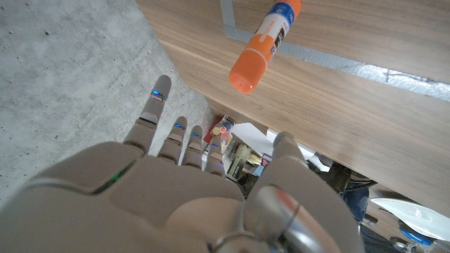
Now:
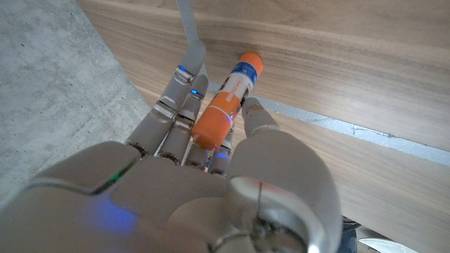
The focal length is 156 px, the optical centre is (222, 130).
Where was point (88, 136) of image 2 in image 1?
[121, 89]
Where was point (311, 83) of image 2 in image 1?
[348, 22]
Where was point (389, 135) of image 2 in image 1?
[427, 80]
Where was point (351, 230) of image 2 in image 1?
[364, 188]
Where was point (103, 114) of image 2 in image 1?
[132, 69]
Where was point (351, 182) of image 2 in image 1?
[373, 136]
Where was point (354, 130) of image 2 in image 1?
[388, 76]
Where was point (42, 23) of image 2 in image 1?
out of view
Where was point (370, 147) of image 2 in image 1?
[403, 95]
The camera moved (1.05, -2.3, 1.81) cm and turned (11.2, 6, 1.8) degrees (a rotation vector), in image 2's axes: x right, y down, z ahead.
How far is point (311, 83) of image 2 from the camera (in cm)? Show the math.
Match in image 1: (348, 22)
Lens distortion: small, but non-square pixels can throw off triangulation
Estimated depth ≈ 15.7 cm
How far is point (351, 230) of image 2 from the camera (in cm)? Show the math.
Match in image 1: (364, 188)
Lens distortion: small, but non-square pixels can throw off triangulation
Estimated depth ≈ 47.3 cm
